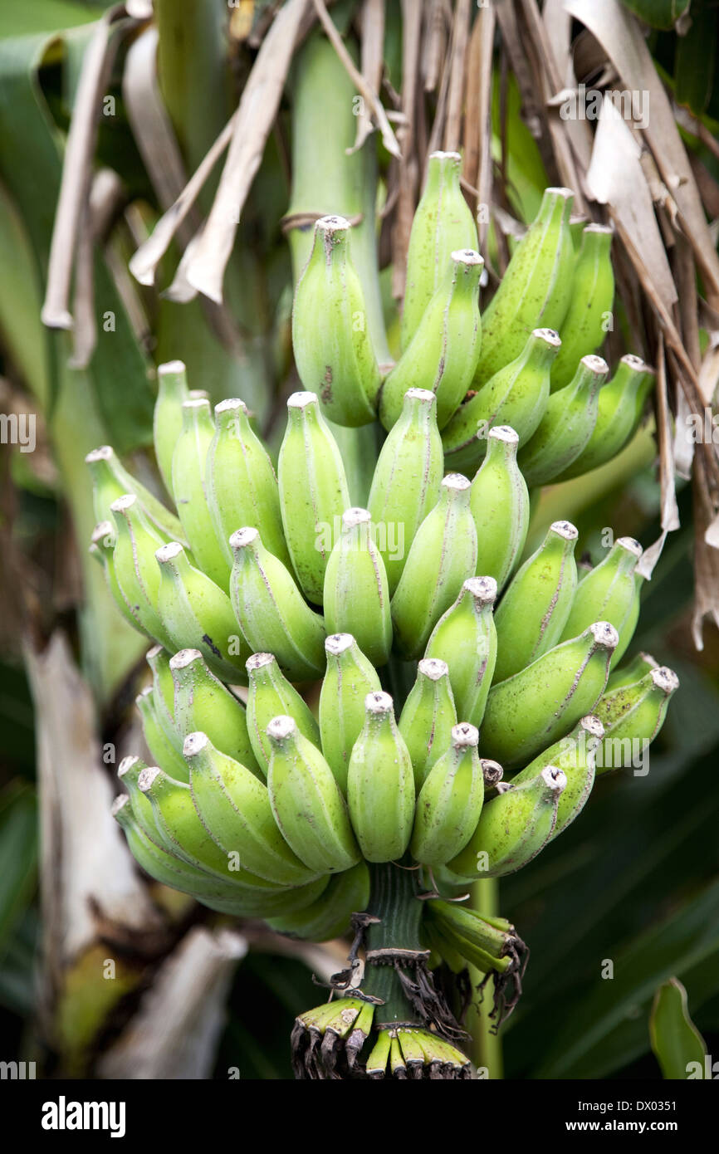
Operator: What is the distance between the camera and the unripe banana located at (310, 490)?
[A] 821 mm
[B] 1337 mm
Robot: A
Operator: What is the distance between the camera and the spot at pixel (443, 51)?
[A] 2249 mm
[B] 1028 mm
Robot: B
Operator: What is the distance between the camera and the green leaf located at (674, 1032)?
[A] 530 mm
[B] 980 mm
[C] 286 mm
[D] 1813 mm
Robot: B
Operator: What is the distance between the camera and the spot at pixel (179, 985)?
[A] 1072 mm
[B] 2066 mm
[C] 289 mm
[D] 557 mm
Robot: A
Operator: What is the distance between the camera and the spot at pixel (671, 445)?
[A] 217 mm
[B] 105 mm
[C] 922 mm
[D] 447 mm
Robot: C
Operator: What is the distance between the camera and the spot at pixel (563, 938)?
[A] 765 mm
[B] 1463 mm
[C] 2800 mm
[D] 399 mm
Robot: B
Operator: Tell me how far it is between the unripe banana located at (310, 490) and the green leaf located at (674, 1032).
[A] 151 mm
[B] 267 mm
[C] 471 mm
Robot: C
